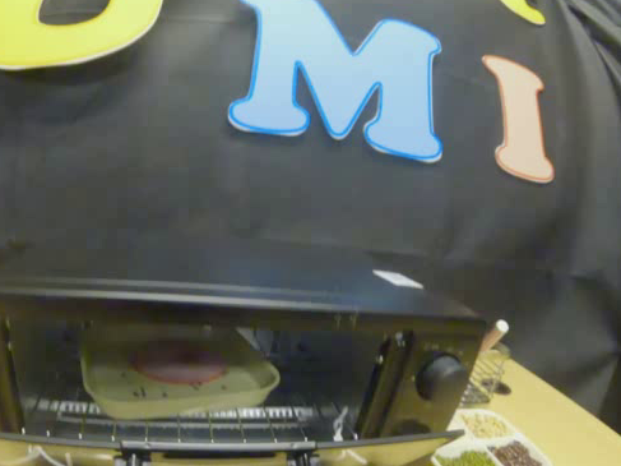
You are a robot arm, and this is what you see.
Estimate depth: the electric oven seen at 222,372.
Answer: 395 mm.
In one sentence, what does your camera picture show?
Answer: It shows an open toaster oven with a pale green tray inside, set in front of a black backdrop with big colourful letters.
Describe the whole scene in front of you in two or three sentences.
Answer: A dark toaster oven sits open on a light-coloured surface, with a pale green tray holding a reddish round item and small dark bits inside it. Behind it hangs a black cloth decorated with large colourful cut-out letters, including a blue M and an orange I. To the right of the oven is a white divided tray holding small foods or grains of different colours.
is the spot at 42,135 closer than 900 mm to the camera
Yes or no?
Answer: Yes.
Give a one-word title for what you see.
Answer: Oven
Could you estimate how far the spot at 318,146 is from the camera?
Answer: 595 mm.
